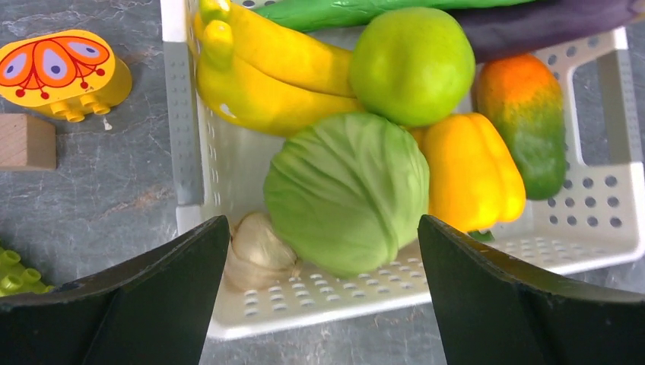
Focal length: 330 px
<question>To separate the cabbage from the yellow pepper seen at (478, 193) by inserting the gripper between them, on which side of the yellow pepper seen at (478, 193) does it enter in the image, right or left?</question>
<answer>left</answer>
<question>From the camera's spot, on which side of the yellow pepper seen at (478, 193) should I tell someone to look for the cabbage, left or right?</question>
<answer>left</answer>
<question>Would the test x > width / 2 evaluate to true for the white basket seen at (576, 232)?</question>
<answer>yes</answer>
